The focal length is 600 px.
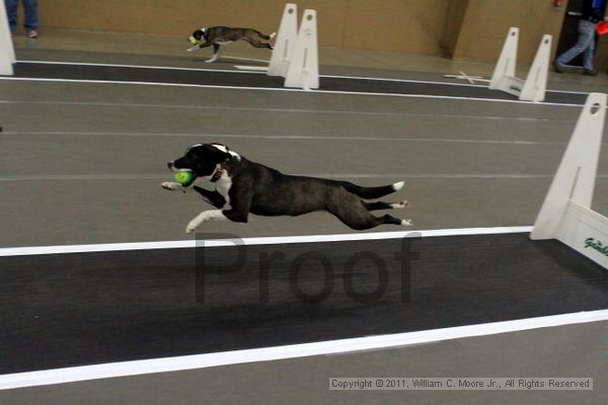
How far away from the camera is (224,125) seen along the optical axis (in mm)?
6184

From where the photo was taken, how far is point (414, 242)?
3873 mm

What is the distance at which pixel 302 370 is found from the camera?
2.48m

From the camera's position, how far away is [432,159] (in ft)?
19.2

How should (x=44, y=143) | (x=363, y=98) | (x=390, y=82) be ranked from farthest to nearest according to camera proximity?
(x=390, y=82) > (x=363, y=98) > (x=44, y=143)

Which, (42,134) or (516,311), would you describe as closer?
(516,311)

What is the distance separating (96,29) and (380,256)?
9.83m

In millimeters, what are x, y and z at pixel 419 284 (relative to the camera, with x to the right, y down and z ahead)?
(645, 458, 3342)

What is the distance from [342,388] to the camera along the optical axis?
240 cm

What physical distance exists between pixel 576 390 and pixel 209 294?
174 cm

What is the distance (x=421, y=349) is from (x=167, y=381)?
1140mm

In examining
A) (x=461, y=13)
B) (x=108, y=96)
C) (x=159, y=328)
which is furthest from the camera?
(x=461, y=13)

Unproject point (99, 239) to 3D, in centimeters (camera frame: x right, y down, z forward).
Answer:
(-120, 22, 351)

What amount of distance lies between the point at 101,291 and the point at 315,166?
104 inches

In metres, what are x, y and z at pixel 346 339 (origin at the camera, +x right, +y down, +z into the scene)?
(0.19, 0.63, 2.73)

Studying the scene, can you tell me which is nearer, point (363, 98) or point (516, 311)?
point (516, 311)

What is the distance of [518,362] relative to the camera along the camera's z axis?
2699mm

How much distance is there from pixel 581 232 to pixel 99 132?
4.23m

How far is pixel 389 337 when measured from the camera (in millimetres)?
2783

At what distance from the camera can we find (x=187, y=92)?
7.57m

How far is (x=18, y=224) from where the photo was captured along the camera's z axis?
3611 mm

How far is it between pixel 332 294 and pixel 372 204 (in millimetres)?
664
